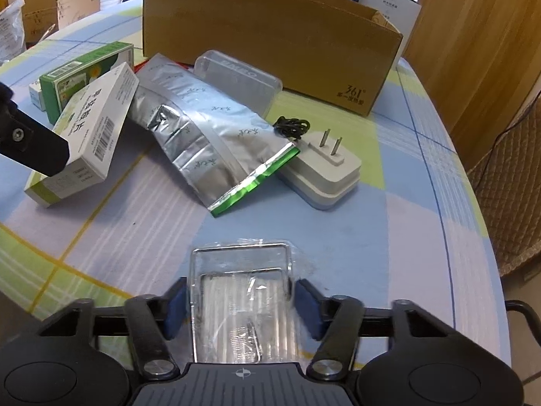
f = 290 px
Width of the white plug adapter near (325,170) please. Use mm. 58 millimetres
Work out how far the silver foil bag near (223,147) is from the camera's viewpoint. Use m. 0.211 metres
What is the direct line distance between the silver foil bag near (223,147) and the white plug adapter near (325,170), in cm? 8.3 centimetres
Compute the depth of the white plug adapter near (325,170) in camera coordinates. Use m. 0.223 metres
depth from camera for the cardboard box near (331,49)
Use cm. 28.7 centimetres
